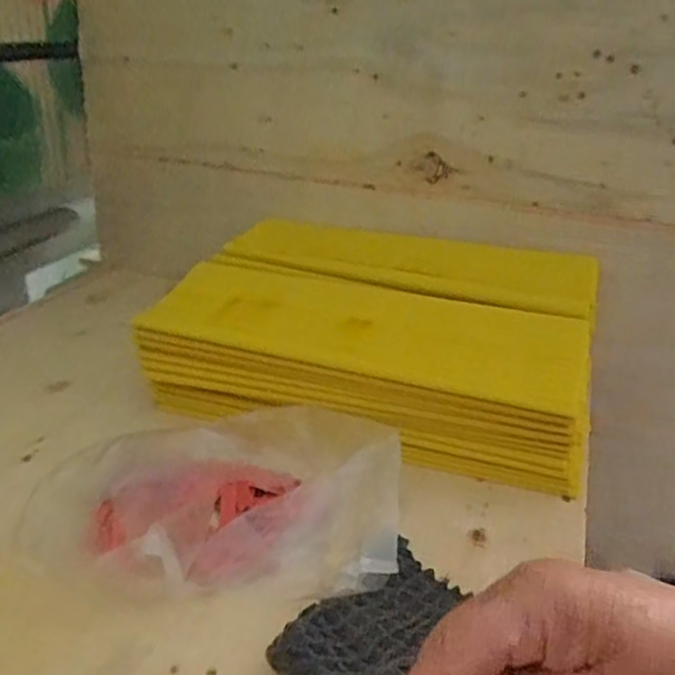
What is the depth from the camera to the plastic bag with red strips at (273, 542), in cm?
44.4
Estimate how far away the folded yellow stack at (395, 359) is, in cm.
63.4
